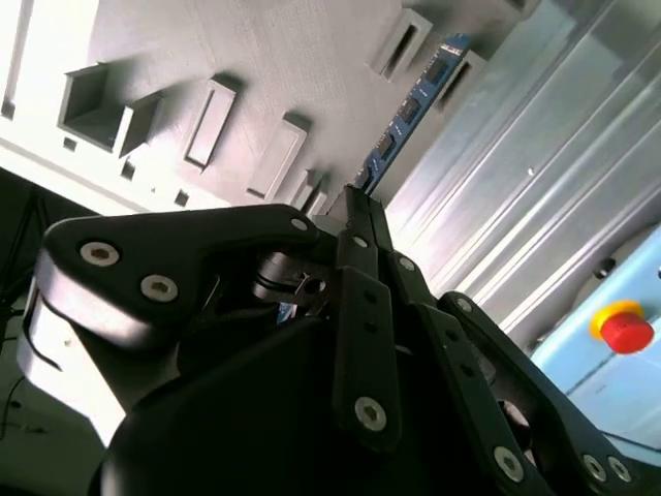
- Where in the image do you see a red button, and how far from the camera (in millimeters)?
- (x=625, y=329), 268 millimetres
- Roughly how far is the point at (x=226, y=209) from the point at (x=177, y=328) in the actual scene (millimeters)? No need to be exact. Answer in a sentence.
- The distance is about 42 millimetres.
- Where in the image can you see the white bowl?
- I can't tell, because I don't see any white bowl.
